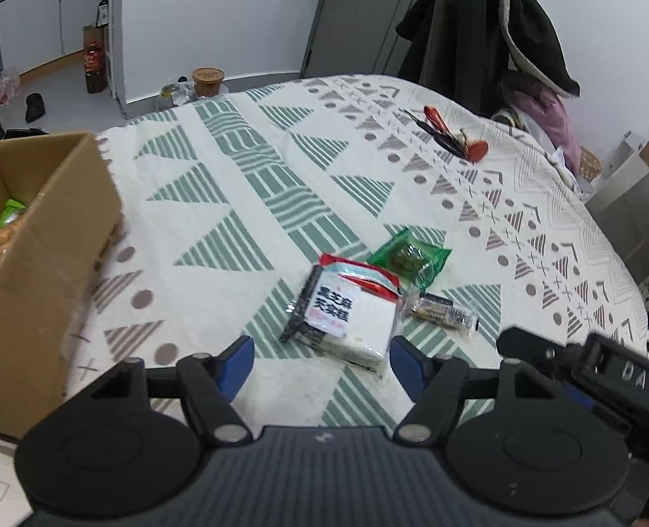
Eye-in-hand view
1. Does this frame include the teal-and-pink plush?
no
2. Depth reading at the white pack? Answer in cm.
20.5 cm
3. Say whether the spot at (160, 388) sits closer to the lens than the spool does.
I can't see the spool here.
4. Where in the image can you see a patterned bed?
(251, 205)
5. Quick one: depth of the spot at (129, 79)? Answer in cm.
92.1 cm
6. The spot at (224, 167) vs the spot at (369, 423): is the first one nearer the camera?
no
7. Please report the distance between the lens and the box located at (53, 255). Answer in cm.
13.4 cm
